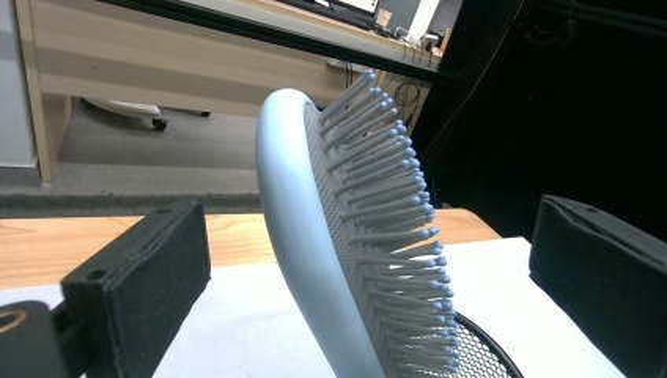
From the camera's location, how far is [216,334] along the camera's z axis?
239 mm

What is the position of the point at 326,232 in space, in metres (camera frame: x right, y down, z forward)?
(-0.002, 0.009, 0.073)

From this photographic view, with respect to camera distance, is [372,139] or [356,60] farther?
[356,60]

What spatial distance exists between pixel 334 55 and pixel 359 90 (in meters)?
0.982

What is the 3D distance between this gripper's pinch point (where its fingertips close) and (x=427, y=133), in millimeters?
1333

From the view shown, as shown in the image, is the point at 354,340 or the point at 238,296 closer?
the point at 354,340

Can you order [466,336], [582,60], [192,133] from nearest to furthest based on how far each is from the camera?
[466,336]
[582,60]
[192,133]

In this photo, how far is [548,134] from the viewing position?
1.218 meters

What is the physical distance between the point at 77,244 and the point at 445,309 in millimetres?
320

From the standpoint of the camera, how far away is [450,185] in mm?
1486

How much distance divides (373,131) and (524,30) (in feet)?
4.565

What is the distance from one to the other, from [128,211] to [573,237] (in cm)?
133.6

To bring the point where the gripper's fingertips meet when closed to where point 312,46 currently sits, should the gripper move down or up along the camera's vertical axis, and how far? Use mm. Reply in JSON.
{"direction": "up", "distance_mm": 408}

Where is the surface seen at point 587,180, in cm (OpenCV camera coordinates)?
(82.3, -2.9, 110.0)

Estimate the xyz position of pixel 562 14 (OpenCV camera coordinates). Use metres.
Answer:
(0.749, -0.572, 1.111)

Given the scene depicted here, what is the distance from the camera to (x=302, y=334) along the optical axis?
261 millimetres

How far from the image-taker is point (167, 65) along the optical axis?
111.8cm

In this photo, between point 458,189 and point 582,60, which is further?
point 458,189

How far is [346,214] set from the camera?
0.075 m

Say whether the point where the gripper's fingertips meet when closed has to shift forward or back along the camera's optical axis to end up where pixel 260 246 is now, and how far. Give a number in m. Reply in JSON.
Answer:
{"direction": "forward", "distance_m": 0.240}

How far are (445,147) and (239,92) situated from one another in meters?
0.821

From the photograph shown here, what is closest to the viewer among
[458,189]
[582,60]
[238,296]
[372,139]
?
[372,139]

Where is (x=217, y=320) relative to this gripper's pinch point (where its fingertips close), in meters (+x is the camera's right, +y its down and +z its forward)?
(-0.095, 0.088, 0.135)

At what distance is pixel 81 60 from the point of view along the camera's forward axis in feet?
3.334

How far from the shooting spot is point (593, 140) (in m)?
1.085

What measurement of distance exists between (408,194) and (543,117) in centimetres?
141.0

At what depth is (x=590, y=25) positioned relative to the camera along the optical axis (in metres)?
1.088
